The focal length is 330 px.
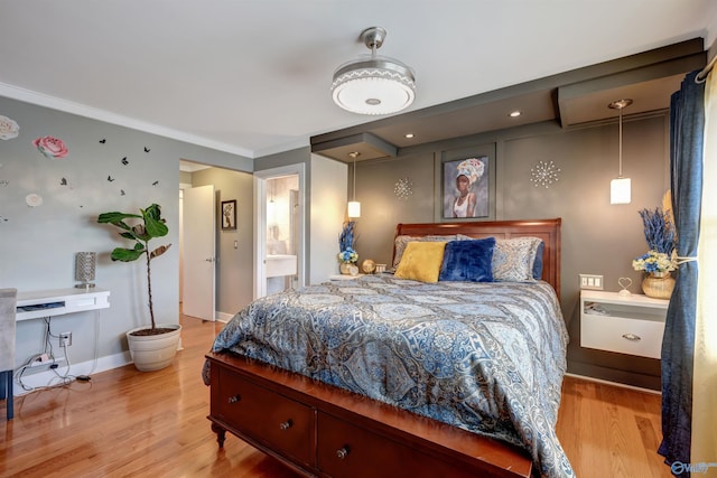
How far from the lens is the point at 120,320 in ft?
10.6

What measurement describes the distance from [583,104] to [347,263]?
285cm

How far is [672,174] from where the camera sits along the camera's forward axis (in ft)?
6.66

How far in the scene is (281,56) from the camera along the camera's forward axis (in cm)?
216

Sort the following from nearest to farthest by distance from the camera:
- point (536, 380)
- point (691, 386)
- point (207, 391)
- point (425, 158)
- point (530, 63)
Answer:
point (536, 380), point (691, 386), point (530, 63), point (207, 391), point (425, 158)

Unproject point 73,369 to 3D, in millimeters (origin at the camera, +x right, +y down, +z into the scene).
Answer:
(-2532, 1164, 2904)

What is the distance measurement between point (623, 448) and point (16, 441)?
144 inches

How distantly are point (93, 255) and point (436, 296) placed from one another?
9.93 ft

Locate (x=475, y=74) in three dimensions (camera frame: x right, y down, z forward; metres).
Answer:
(0.86, -1.21, 2.41)

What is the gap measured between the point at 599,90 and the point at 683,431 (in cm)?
213

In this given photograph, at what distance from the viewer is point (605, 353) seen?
282cm

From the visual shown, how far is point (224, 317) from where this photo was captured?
4.82 metres

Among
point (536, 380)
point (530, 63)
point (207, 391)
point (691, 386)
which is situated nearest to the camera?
point (536, 380)

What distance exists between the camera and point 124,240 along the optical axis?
3.28 metres

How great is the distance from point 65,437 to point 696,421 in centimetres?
355

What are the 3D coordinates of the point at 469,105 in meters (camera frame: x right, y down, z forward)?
(0.95, -1.14, 2.79)

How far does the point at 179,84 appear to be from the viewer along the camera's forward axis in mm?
2545

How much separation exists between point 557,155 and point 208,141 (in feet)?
12.4

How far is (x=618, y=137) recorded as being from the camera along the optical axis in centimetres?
276

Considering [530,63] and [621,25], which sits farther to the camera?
[530,63]

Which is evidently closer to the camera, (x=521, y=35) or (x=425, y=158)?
(x=521, y=35)

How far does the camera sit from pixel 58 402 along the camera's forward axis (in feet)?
8.14

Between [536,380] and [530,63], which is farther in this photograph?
[530,63]
